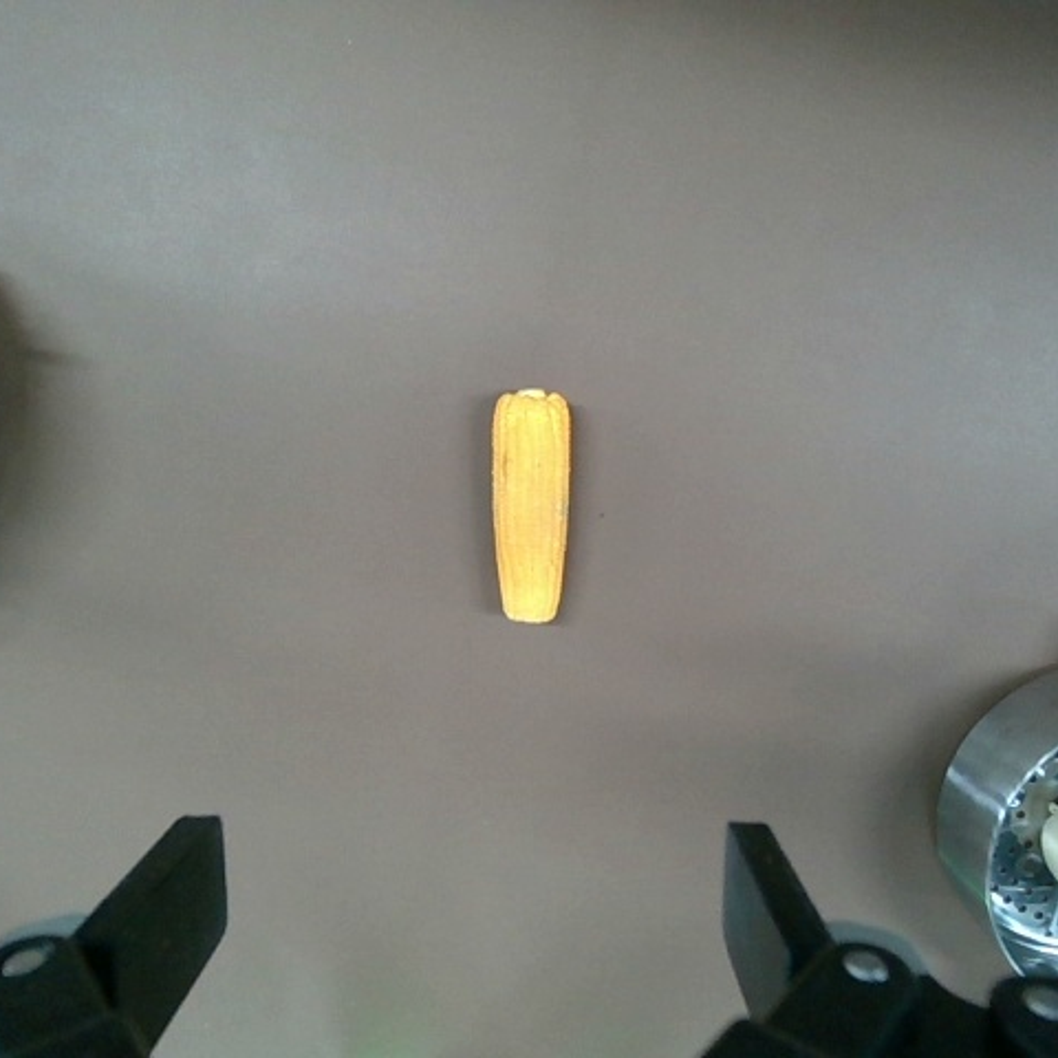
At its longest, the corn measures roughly 15.5 centimetres.
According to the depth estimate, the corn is 54.6 centimetres from the camera.
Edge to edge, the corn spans 4.9 centimetres.
